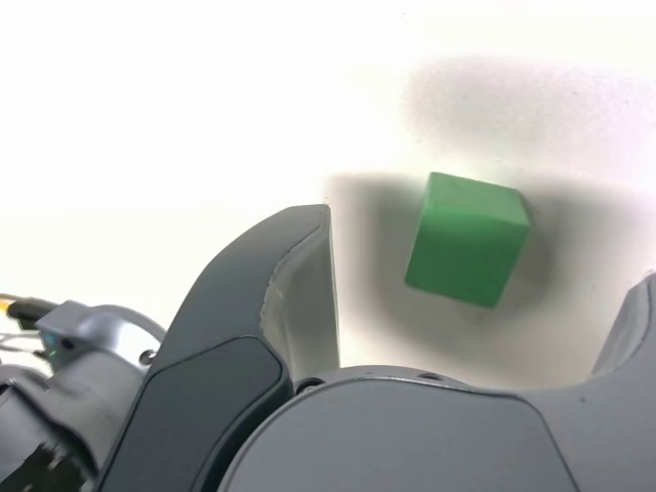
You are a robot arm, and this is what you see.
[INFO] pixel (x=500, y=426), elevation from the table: 0.147 m
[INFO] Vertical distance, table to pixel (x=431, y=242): 0.040 m
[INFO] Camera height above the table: 0.187 m
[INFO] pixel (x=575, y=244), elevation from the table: 0.000 m
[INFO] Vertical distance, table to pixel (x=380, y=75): 0.000 m
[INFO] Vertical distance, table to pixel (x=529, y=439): 0.148 m
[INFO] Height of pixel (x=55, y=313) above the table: 0.018 m
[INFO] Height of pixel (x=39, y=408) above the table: 0.082 m
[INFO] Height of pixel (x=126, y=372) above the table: 0.031 m
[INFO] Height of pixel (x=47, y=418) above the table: 0.083 m
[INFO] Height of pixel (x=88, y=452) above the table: 0.080 m
